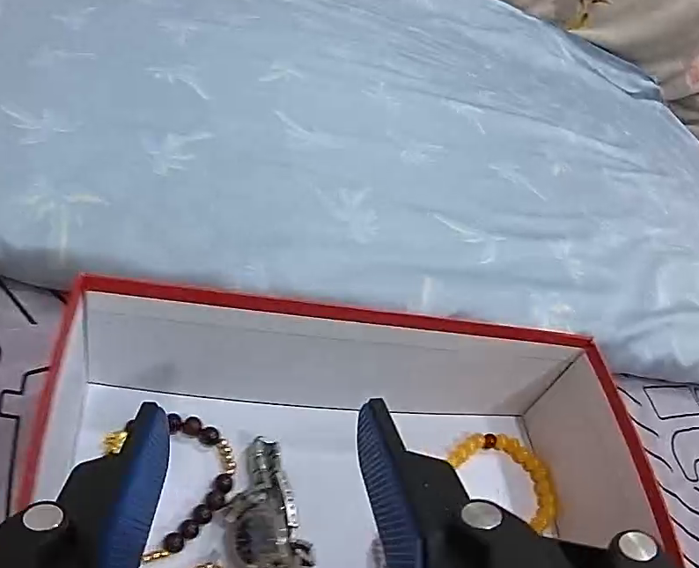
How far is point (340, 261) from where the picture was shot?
26.5 cm

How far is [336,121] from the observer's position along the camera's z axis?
0.373 m

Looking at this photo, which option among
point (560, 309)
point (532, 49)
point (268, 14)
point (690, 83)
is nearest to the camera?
point (560, 309)

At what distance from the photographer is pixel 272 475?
20.0 centimetres

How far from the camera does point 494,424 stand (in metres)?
0.270

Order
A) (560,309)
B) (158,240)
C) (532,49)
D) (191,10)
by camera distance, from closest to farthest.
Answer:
(158,240) < (560,309) < (191,10) < (532,49)

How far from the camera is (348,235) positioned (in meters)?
0.282

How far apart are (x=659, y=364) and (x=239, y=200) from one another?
29.9 centimetres

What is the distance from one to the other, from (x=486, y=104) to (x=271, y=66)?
23.6cm

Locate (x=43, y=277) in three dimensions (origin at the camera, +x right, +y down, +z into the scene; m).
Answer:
(-0.136, -0.002, 0.215)

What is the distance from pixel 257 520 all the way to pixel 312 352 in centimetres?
6.8

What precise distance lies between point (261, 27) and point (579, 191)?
1.083 ft

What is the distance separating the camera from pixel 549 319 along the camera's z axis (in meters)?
0.294

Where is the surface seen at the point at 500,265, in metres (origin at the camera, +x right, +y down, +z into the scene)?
(0.090, -0.011, 0.314)

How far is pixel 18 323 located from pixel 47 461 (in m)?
0.106

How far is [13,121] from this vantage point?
250 millimetres

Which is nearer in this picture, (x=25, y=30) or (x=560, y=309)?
(x=560, y=309)

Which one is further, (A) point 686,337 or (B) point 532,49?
(B) point 532,49

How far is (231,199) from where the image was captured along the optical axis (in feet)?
0.888

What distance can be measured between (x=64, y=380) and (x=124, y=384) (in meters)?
0.056

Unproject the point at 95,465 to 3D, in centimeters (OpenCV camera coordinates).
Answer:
(-4.6, 3.4, 8.8)

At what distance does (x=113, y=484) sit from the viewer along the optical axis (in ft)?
0.271

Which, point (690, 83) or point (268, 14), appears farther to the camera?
point (690, 83)
